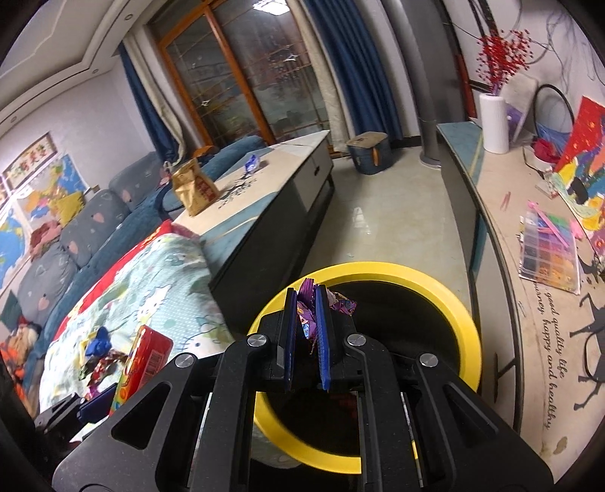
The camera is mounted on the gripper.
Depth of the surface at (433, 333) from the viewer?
~26.5 cm.
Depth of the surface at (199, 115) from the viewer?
~237.3 cm.
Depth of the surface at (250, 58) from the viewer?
~180.1 cm.
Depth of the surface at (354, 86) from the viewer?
~147.9 cm.
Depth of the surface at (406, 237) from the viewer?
~104.4 cm.
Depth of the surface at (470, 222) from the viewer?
~53.1 cm.
